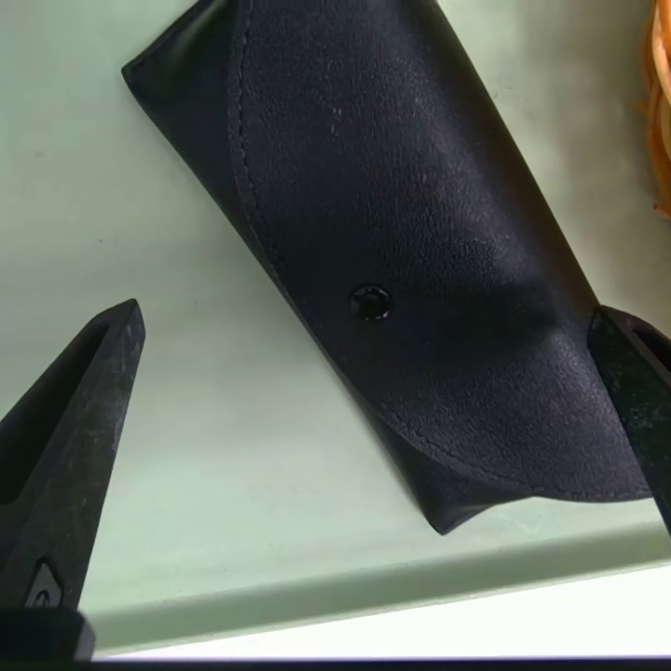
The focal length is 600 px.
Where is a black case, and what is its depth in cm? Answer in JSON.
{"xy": [316, 103], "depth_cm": 13.2}
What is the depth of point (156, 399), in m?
0.183
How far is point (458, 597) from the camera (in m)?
0.199
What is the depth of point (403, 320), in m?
0.147
